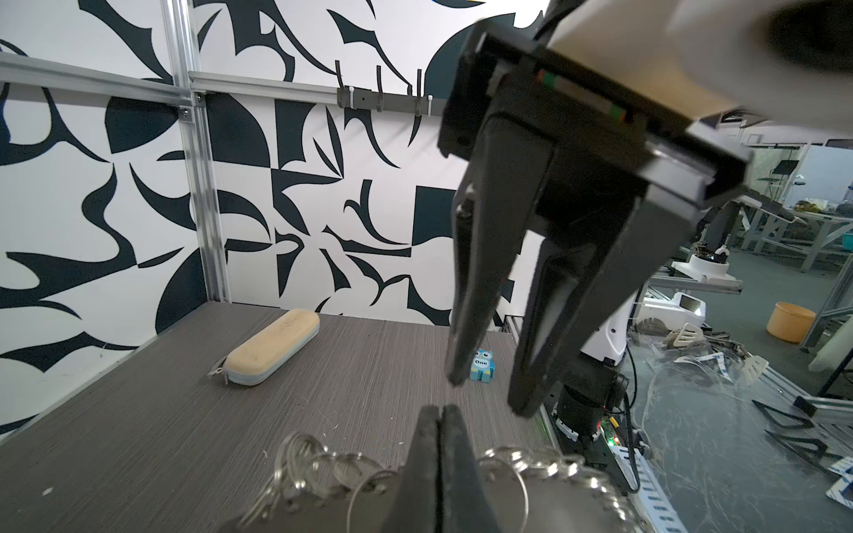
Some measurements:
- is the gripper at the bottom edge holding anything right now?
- no, nothing
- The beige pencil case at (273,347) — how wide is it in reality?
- 7.4 centimeters
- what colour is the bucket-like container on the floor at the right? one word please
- orange
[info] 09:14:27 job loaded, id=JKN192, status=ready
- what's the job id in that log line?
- the job id is JKN192.
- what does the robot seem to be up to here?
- tabletop pick-and-place, not yet grasping
